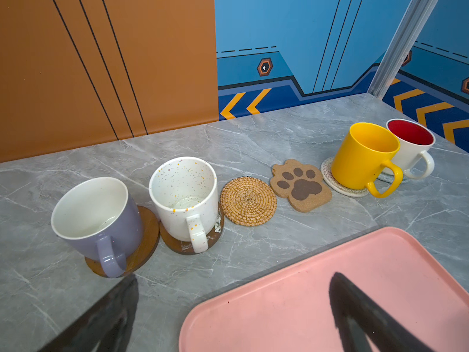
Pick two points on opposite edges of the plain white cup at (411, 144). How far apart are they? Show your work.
Physical span ≈ 12.2 cm
Opposite edges: (408, 120), (417, 179)
Span in pixels = √((417 − 408)² + (179 − 120)²) = 60 px
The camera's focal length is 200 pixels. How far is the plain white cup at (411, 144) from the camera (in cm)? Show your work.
Depth = focal length × physical span / span in pixels = 200 × 12.2 / 60 = 40.7 cm
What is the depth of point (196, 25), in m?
0.418
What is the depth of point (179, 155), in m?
0.458
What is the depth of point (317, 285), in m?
0.281
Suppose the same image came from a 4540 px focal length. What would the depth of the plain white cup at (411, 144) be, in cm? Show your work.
Depth = focal length × physical span / span in pixels = 4540 × 12.2 / 60 = 923.1 cm
